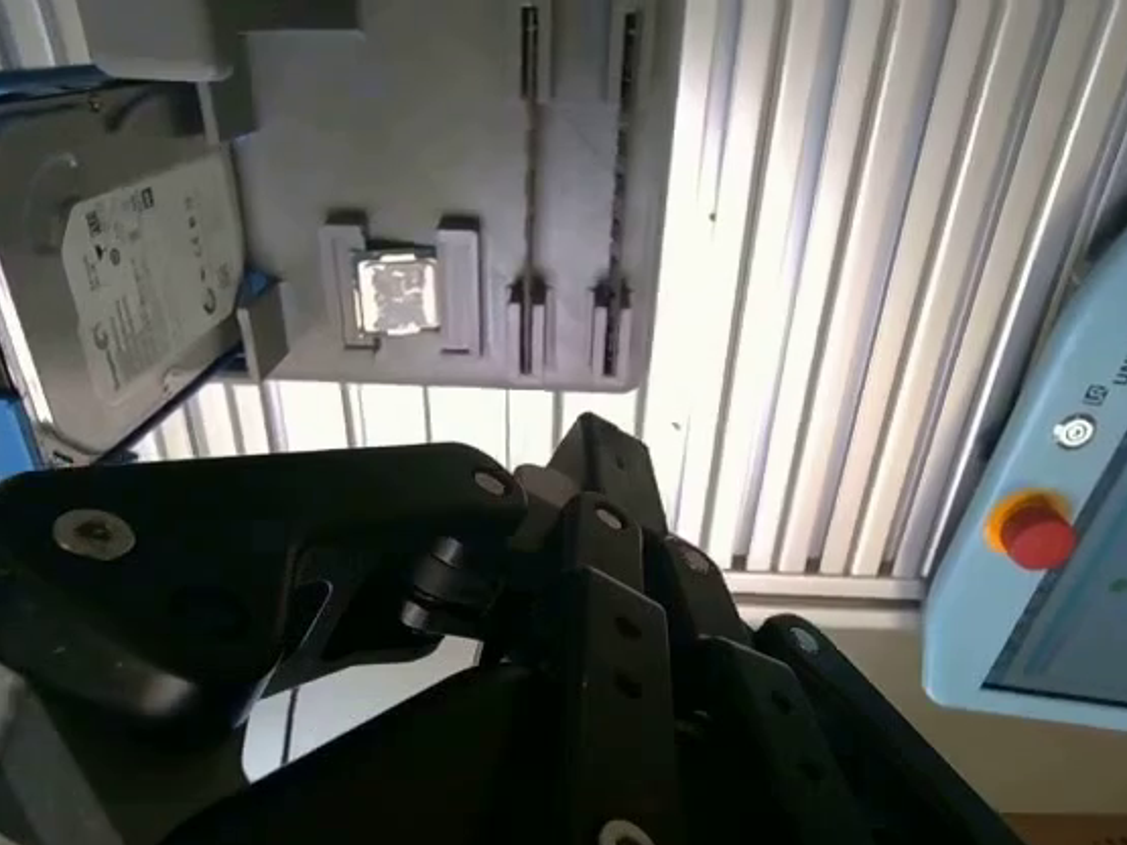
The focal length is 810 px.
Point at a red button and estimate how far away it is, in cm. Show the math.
Location: (1036, 535)
Edge pixels: (1030, 490), (1030, 569)
Apparent size = 569 − 490 = 79 px
Physical size ≈ 3.6 cm
Depth = focal length × physical size ÷ apparent size = 810 × 3.6 ÷ 79 = 36.9 cm
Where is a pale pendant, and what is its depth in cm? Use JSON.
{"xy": [1125, 510], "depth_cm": 37.3}
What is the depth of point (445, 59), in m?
0.30
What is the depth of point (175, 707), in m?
0.07
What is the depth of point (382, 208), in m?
0.33
